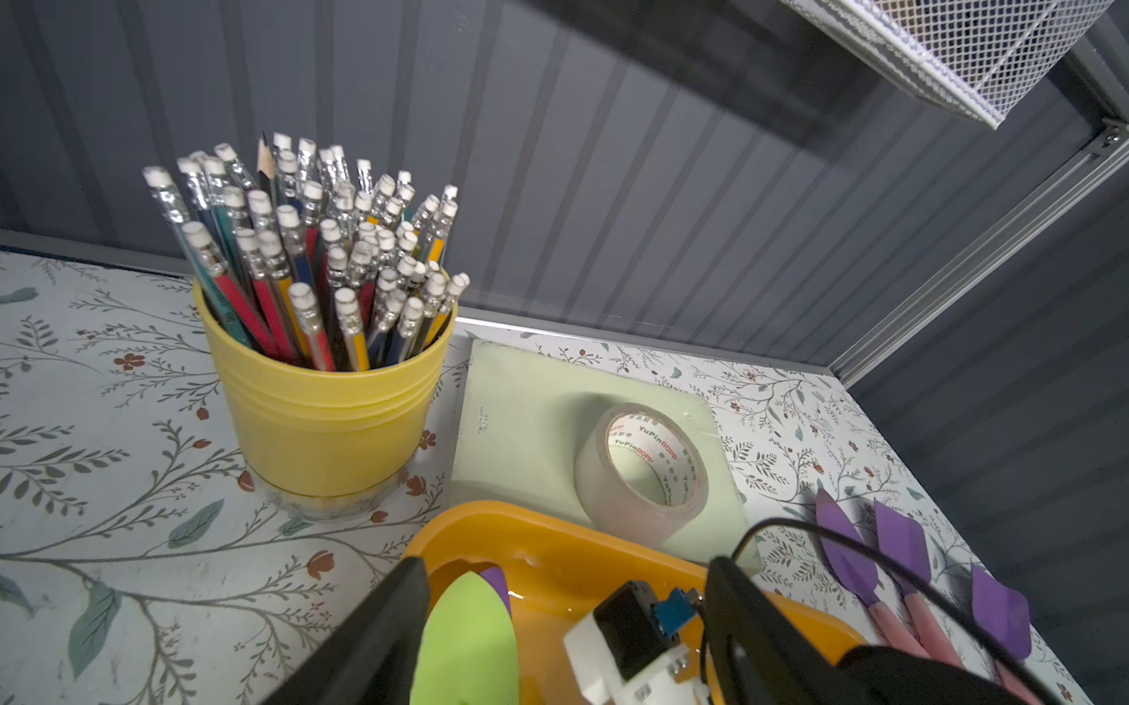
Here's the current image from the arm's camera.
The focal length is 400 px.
the tape roll_width:
10.4cm
the yellow pencil cup at 327,429 → the tape roll at 633,427 length:
23.1cm
measured depth of the shovel at 899,532:
47.2cm
